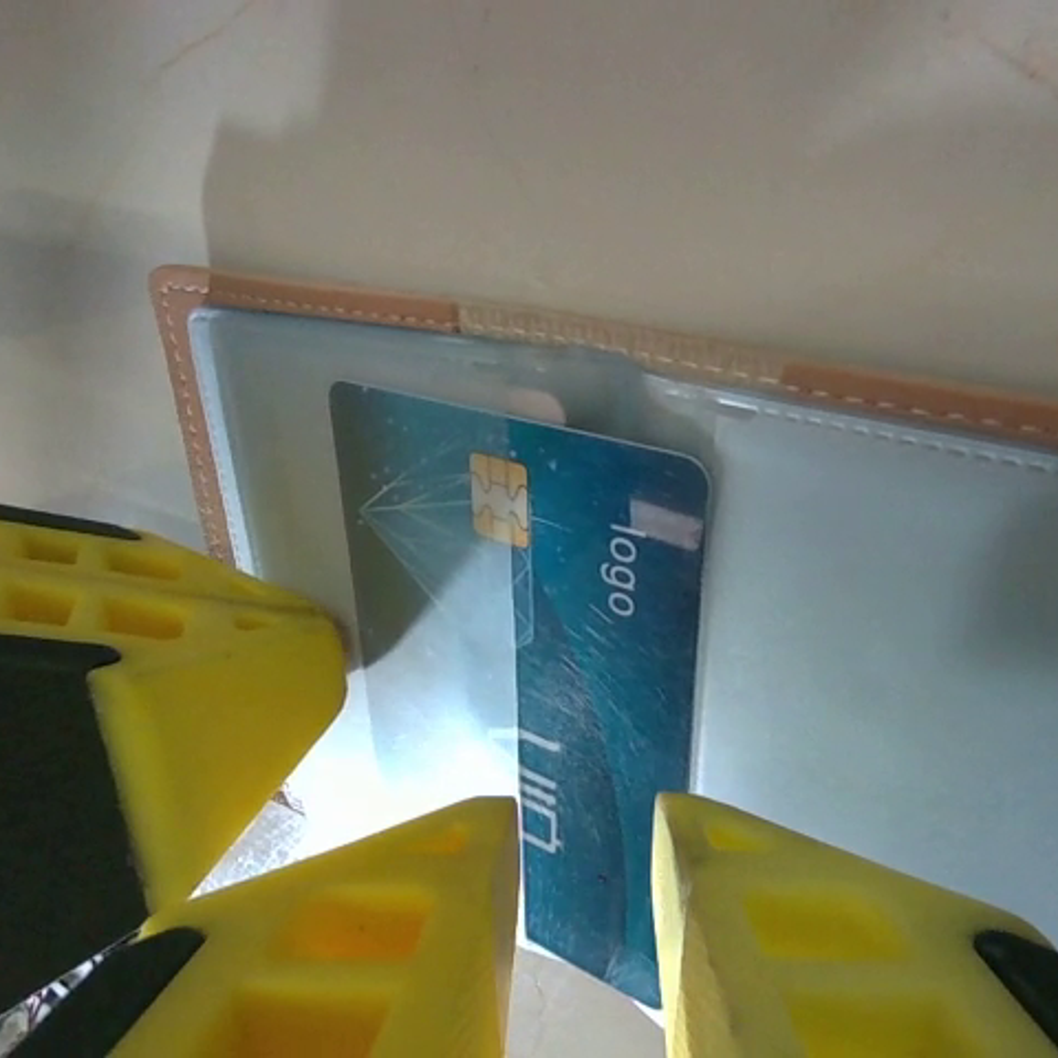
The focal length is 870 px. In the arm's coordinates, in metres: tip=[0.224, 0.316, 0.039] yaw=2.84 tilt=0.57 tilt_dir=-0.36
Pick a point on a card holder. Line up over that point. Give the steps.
Card holder: pixel (992, 660)
Going straight down, the gripper lands at: (663, 750)
Error right in the image ≈ 0.033 m
Error up in the image ≈ 0.024 m
Image right, in the arm's axes = (cos(yaw), sin(yaw)) = (cos(2.84), sin(2.84)) = (-0.955, 0.297)
Image up, in the arm's axes = (-sin(yaw), cos(yaw)) = (-0.297, -0.955)
Move = error right × image right + error up × image up = 0.033 × (-0.955, 0.297) + 0.024 × (-0.297, -0.955) = (-0.039, -0.013) m
Goal = tip + move = (0.224, 0.316) + (-0.039, -0.013) = (0.185, 0.303) m
Length of the move = √((-0.039)² + (-0.013)²) = 0.041 m
Lined up to begin with (within 0.02 m)? 0.041 ≥ 0.02, so no
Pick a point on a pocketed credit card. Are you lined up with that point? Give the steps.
Pocketed credit card: pixel (596, 519)
Going straight down, the gripper lands at: (663, 750)
Error right in the image ≈ -0.010 m
Error up in the image ≈ 0.029 m
Image right, in the arm's axes = (cos(yaw), sin(yaw)) = (cos(2.84), sin(2.84)) = (-0.955, 0.297)
Image up, in the arm's axes = (-sin(yaw), cos(yaw)) = (-0.297, -0.955)
Move = error right × image right + error up × image up = -0.010 × (-0.955, 0.297) + 0.029 × (-0.297, -0.955) = (0.001, -0.031) m
Goal = tip + move = (0.224, 0.316) + (0.001, -0.031) = (0.225, 0.285) m
Length of the move = √(0.001² + (-0.031)²) = 0.031 m
Lined up (within 0.02 m)? 0.031 ≥ 0.02, so no
